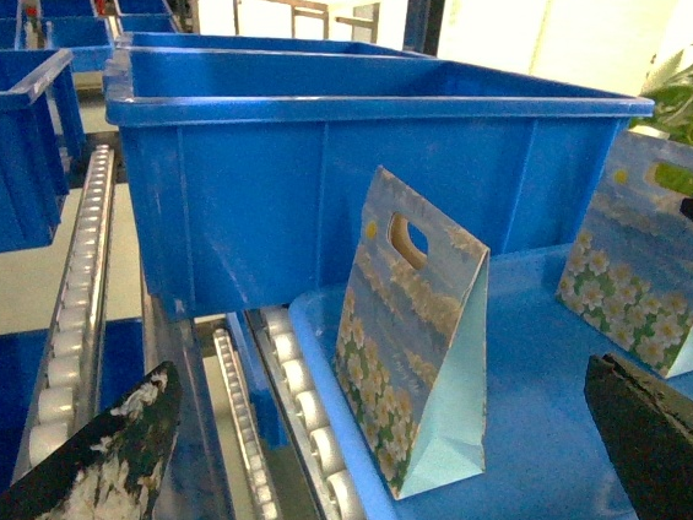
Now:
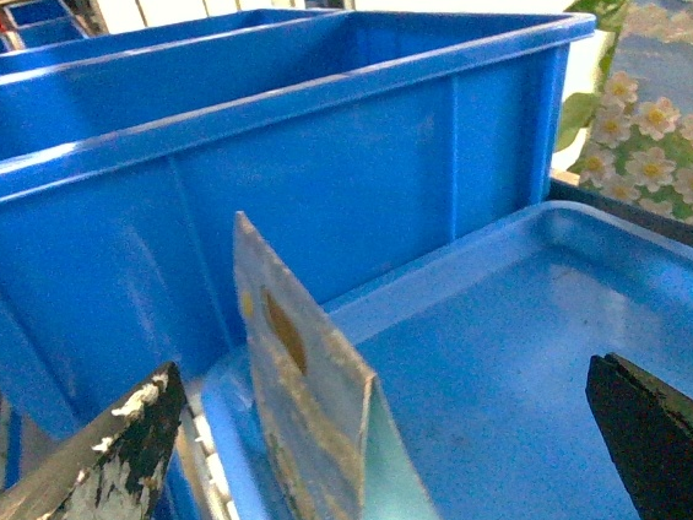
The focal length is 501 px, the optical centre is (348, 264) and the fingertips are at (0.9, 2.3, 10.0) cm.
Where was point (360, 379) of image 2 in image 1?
[478, 252]
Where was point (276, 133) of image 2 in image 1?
[399, 126]
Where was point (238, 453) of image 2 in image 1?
[320, 356]
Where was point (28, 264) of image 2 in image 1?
[209, 173]
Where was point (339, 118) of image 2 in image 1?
[442, 128]
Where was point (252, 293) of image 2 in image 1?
[378, 221]
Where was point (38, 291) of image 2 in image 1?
[207, 194]
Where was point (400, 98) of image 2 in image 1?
[492, 126]
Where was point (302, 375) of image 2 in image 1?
[416, 270]
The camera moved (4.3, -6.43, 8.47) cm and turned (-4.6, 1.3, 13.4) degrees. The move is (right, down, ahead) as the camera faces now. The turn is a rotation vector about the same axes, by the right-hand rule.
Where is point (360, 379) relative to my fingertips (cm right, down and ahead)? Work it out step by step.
In image 1: (478, 252)
Lens distortion: small
With the camera's turn undone = (478, 252) rotated by (4.6, -1.3, -13.4) degrees = (456, 184)
Shift in y = 184 − 379 = -195 px
Pixels from centre = 184 − 264 = -80 px
Depth = (focal length × move down − pixels from centre × move ahead) ÷ shift = (501 × (-6.43) − (-80) × 8.47) ÷ (-195) = (-3221.43 − (-677.6)) ÷ (-195) = -2543.83 ÷ (-195) = 13.0 cm
Right of the camera = (x − centre x) × depth ÷ focal length = (360 − 348) × 13.0 ÷ 501 = 0.3 cm
Down from the camera = (y − centre y) × depth ÷ focal length = (379 − 264) × 13.0 ÷ 501 = 3.0 cm
From the fingertips = (right, down, depth) − fingertips = (0.3, 3.0, 13.0) − (0.9, 2.3, 10.0) = (-0.6, 0.7, 3.0) cm
Between the fingers? no
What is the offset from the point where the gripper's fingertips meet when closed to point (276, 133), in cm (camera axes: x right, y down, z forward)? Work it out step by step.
In image 1: (399, 126)
Lens distortion: small
With the camera's turn undone = (399, 126) rotated by (4.6, -1.3, -13.4) degrees = (350, 75)
Shift in x = 350 − 276 = 74 px
Pixels from centre = 350 − 348 = 2 px
Depth = (focal length × move right − pixels from centre × move ahead) ÷ shift = (501 × 4.3 − 2 × 8.47) ÷ 74 = (2154.3 − 16.94) ÷ 74 = 2137.36 ÷ 74 = 28.9 cm
Right of the camera = (x − centre x) × depth ÷ focal length = (276 − 348) × 28.9 ÷ 501 = -4.2 cm
Down from the camera = (y − centre y) × depth ÷ focal length = (133 − 264) × 28.9 ÷ 501 = -7.6 cm
From the fingertips = (right, down, depth) − fingertips = (-4.2, -7.6, 28.9) − (0.9, 2.3, 10.0) = (-5.1, -9.9, 18.9) cm
Between the fingers? no
